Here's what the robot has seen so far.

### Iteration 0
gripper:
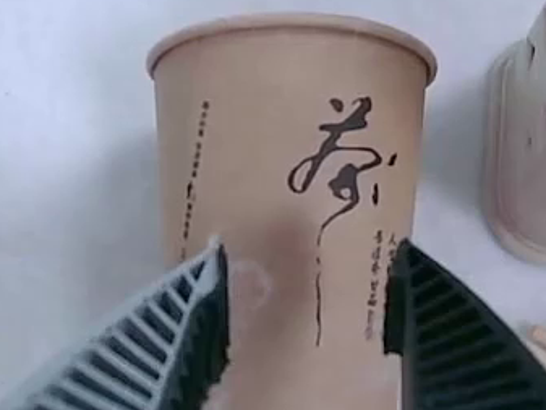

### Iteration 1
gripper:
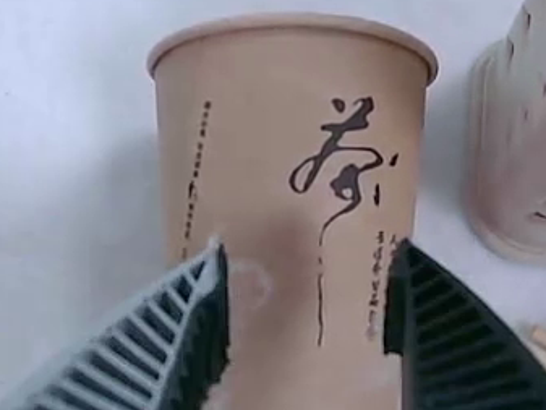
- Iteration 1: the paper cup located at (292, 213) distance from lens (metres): 0.143
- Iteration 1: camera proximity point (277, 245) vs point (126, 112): point (277, 245)
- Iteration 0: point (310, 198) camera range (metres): 0.140
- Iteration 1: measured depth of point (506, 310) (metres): 0.211
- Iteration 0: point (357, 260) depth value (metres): 0.143
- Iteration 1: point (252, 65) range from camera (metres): 0.145
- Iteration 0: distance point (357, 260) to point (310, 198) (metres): 0.015
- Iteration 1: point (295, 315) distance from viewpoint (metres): 0.143
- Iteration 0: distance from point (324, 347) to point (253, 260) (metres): 0.021
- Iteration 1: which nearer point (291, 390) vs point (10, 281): point (291, 390)
